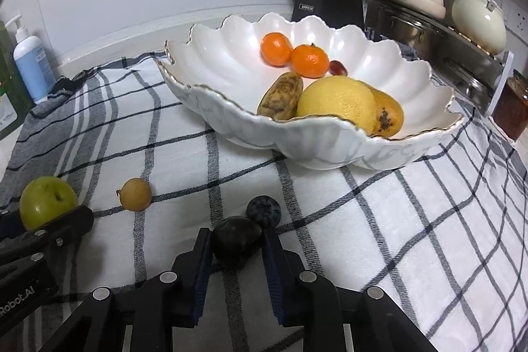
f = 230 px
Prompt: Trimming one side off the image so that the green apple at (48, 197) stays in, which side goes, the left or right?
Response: right

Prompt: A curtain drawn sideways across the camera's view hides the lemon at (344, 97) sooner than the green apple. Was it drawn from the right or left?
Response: right

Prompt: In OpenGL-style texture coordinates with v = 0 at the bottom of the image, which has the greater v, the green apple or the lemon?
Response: the lemon

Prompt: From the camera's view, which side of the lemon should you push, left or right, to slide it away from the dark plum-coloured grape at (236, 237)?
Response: left

